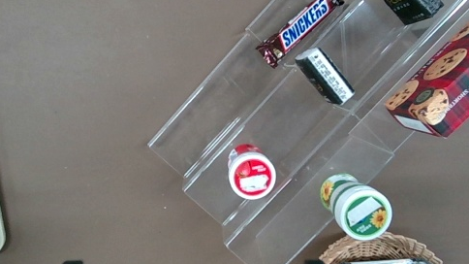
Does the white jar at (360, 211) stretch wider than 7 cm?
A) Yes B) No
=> B
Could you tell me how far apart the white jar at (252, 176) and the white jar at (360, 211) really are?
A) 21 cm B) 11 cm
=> B
